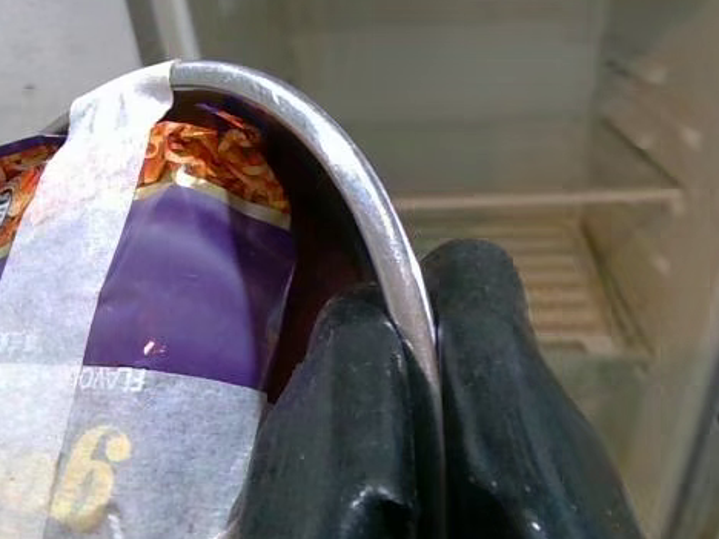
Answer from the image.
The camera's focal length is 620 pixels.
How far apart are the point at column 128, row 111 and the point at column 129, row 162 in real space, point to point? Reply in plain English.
The 3D distance between the point at column 128, row 111 and the point at column 129, row 162 comes to 14 millimeters.
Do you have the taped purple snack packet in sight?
yes
